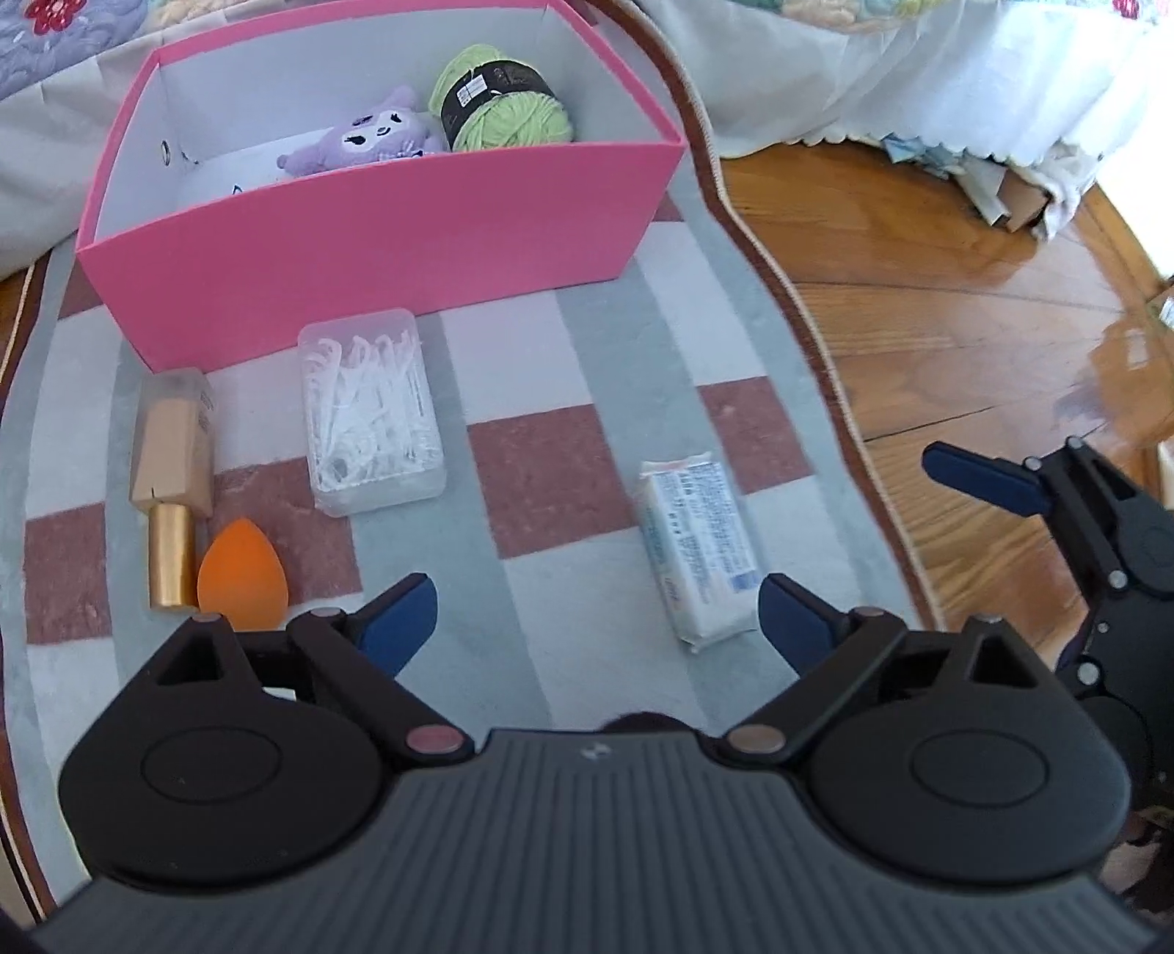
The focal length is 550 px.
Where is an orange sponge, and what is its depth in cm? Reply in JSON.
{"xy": [238, 575], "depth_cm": 17.8}
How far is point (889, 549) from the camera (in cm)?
30.2
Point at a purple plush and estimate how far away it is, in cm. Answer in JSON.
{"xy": [367, 136], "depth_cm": 28.0}
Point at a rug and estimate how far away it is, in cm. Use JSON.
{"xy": [580, 366], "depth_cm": 29.7}
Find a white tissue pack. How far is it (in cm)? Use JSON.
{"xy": [696, 547], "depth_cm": 24.3}
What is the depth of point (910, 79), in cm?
43.2
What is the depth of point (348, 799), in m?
0.05
